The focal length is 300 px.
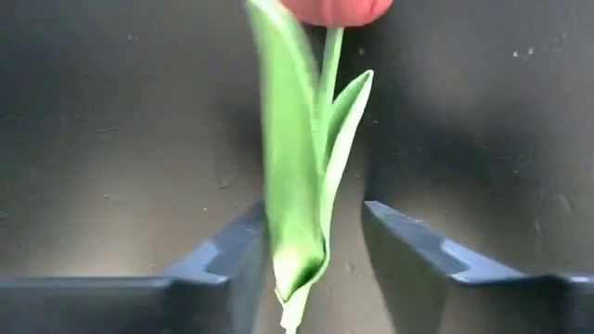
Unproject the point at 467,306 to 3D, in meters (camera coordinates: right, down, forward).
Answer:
(0.032, 0.026, 0.055)

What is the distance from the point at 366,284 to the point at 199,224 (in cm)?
6.8

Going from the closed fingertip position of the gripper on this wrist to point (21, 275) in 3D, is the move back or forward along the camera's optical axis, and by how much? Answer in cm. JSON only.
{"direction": "forward", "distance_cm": 4.1}

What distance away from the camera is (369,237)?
0.325ft

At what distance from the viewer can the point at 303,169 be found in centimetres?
8.7

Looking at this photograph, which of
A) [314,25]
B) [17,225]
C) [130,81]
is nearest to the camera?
[314,25]

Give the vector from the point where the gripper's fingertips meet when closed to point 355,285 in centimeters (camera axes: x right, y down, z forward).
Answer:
(1.2, 2.7, 0.6)

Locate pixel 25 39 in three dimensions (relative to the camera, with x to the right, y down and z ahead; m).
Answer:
(-0.096, -0.045, 0.107)

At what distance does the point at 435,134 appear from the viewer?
0.299 ft

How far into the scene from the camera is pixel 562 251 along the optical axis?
96 mm

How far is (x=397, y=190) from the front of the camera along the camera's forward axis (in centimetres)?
9.9

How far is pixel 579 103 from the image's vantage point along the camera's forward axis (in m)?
0.08

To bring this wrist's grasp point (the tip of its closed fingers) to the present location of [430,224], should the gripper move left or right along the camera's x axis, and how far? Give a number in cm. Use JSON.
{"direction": "right", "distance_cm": 3.5}

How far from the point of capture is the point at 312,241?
9.2 centimetres

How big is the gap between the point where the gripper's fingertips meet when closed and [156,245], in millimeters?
73

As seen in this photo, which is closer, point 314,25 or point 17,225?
point 314,25

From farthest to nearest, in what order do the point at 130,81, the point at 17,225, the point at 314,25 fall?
the point at 17,225
the point at 130,81
the point at 314,25

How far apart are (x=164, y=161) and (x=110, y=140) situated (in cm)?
2.3

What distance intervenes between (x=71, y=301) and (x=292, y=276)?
7.0cm

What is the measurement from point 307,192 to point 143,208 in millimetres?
74

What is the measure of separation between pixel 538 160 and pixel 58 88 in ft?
0.54

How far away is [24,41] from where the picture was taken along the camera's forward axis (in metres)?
0.11

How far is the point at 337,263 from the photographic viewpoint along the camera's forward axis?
0.371 feet

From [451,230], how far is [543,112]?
0.04m

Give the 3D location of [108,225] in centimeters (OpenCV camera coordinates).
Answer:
(-8.0, 2.6, 12.9)

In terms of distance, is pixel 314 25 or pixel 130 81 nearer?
pixel 314 25
